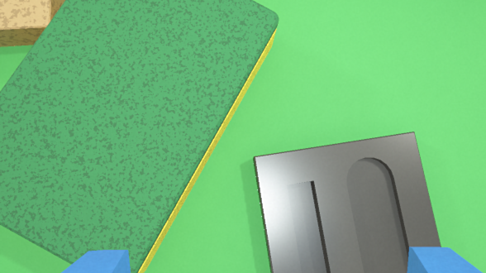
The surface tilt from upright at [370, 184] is 90°.
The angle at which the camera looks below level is 82°.
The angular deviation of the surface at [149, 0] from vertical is 90°.
